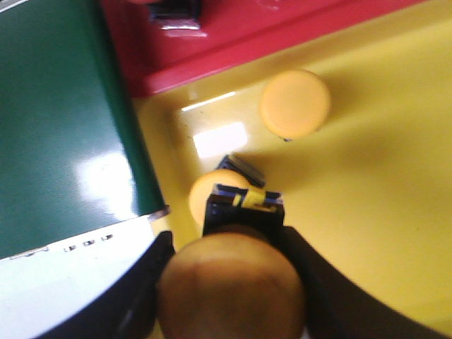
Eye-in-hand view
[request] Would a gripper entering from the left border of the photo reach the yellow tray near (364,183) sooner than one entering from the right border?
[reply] no
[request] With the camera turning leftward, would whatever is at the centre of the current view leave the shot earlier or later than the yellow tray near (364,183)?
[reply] later
